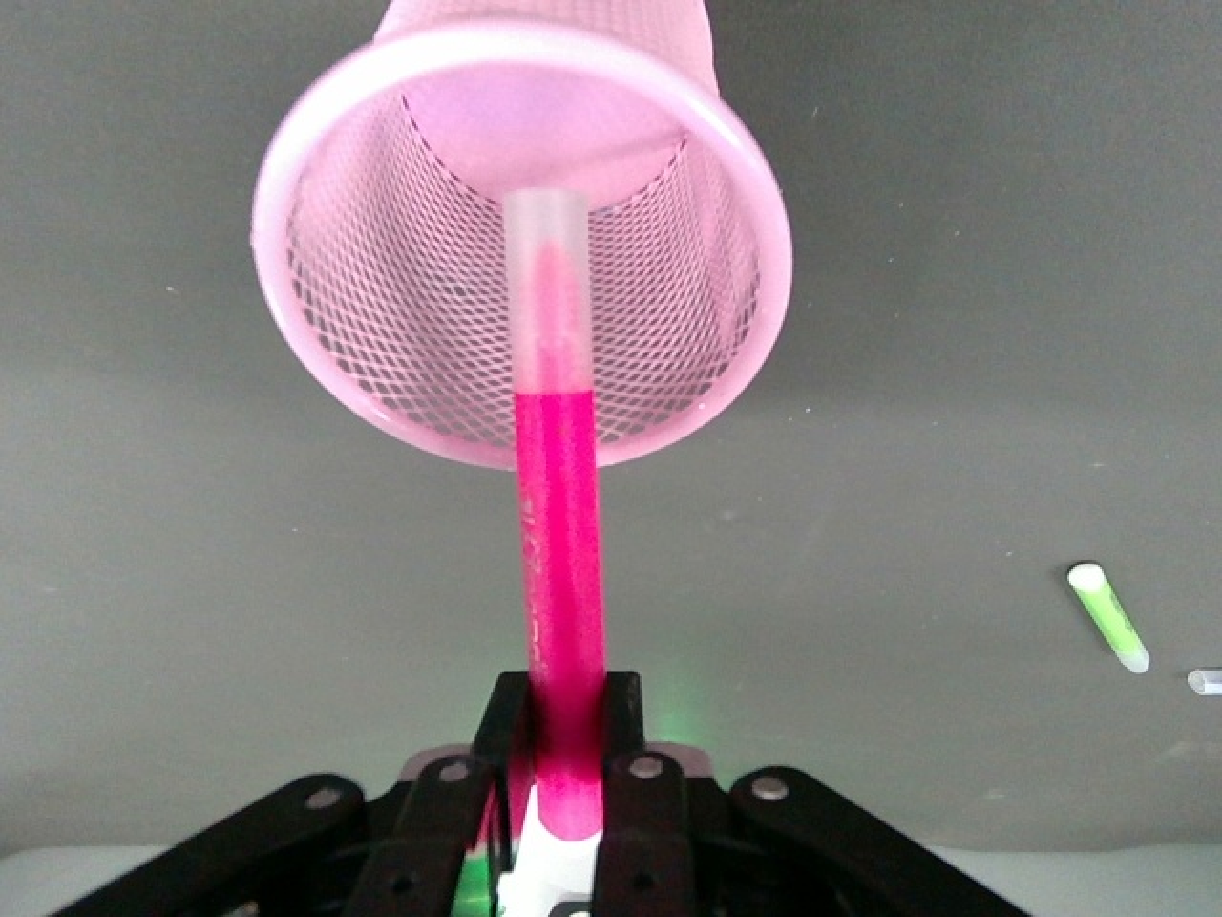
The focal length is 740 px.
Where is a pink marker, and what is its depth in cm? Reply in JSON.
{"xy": [545, 218], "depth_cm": 12.7}
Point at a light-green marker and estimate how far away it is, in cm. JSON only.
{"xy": [1089, 581], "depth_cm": 37.0}
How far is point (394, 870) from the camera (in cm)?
8.8
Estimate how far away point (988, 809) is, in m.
0.701
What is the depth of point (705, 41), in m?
0.180
